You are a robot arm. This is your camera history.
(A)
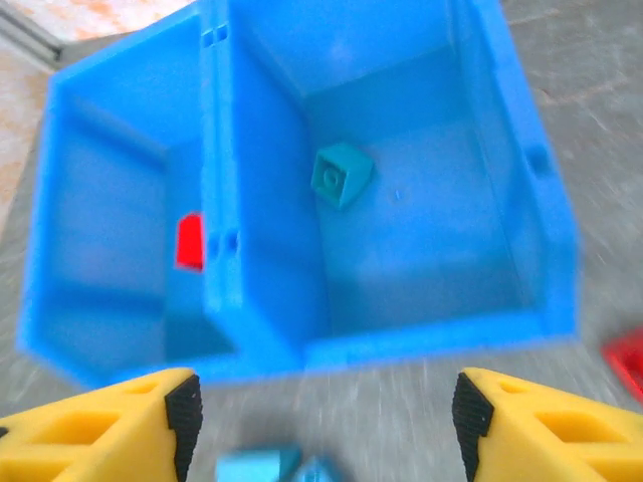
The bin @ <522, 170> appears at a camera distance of 0.162 meters.
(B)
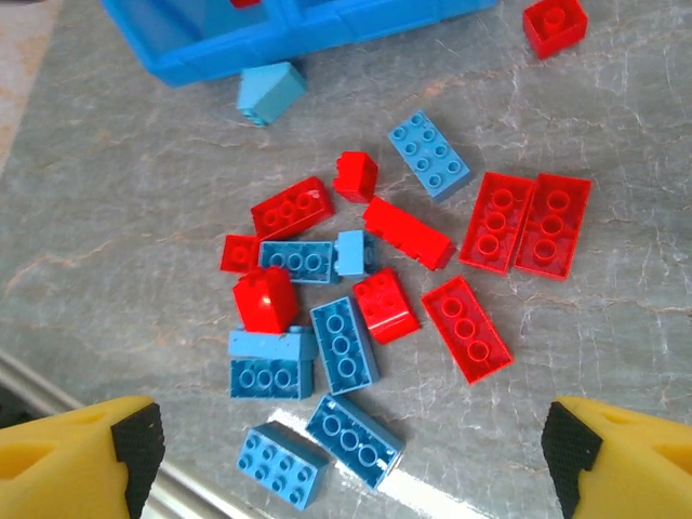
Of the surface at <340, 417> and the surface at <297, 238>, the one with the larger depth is the surface at <297, 238>.
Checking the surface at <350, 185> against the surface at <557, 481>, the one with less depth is the surface at <557, 481>.
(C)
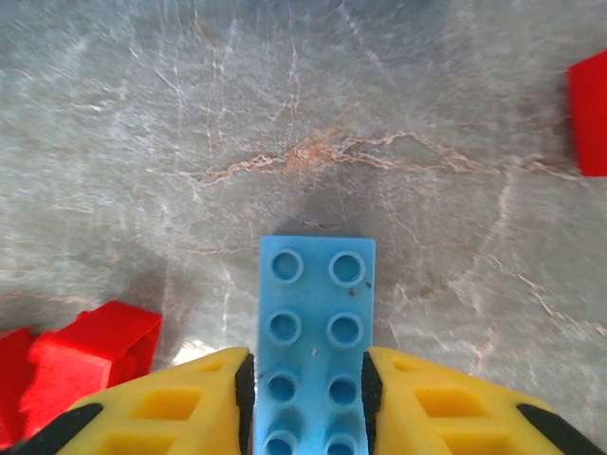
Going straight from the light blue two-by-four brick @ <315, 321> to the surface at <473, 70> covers 0.088 meters.
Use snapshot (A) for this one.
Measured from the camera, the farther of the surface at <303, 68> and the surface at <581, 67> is the surface at <303, 68>.
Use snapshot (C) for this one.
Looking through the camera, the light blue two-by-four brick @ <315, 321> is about 0.107 meters away.
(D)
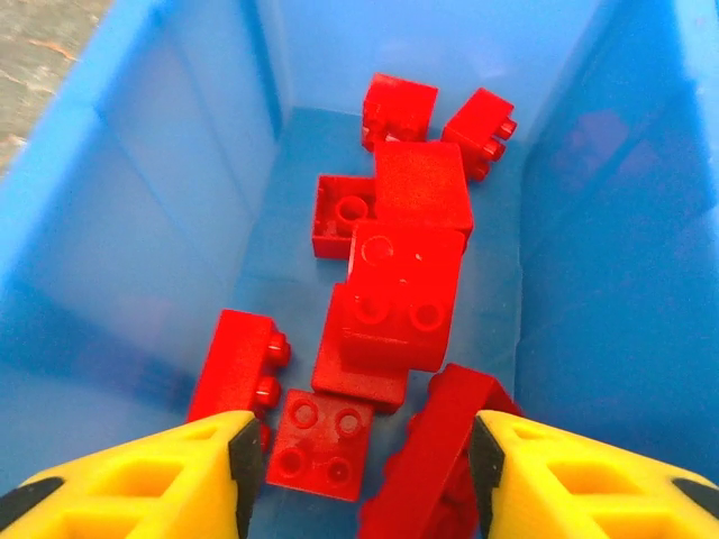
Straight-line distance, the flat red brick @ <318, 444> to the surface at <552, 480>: 0.098 meters.
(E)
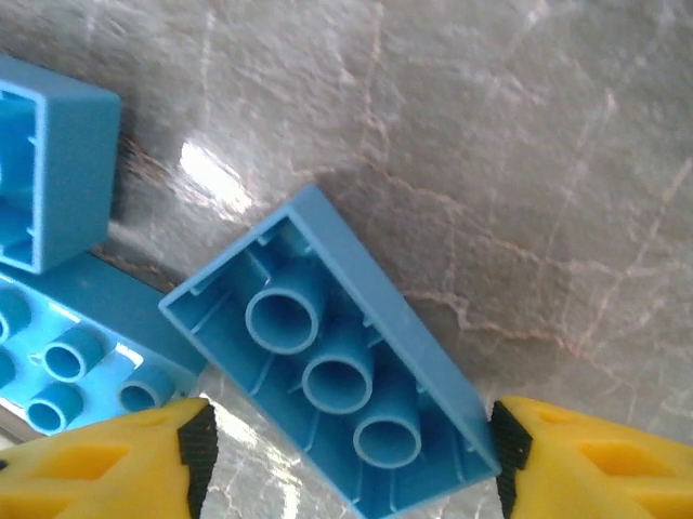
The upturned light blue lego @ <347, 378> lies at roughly 0.082 meters from the camera.
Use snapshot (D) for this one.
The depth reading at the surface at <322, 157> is 0.222 meters.
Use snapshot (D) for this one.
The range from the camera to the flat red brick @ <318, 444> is 0.147 meters.
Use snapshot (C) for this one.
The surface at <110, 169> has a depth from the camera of 0.122 meters.
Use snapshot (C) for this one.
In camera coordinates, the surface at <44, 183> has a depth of 0.124 meters.
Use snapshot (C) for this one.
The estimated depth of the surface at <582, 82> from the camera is 0.099 meters.
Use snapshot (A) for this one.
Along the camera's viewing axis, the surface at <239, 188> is 0.205 meters out.
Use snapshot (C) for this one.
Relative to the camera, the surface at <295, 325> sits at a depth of 0.106 meters.
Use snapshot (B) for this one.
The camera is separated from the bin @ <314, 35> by 0.336 meters.
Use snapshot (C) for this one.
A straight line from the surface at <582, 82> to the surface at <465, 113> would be 0.030 meters long.
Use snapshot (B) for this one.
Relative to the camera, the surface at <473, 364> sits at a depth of 0.274 meters.
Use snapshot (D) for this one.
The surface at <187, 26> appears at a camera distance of 0.125 meters.
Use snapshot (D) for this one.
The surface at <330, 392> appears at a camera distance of 0.148 meters.
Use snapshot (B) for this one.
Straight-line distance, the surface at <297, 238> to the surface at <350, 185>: 0.073 meters.
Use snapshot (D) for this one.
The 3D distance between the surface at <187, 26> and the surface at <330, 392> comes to 0.121 meters.
